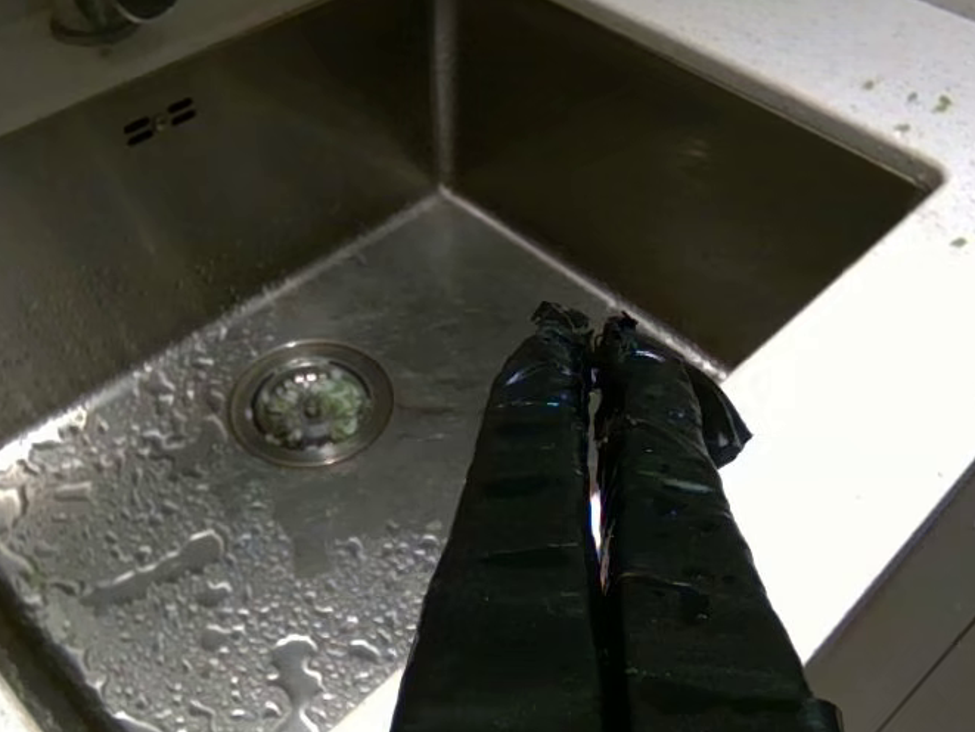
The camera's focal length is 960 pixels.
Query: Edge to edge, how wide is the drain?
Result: 11.5cm
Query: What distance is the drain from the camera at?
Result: 67.8cm
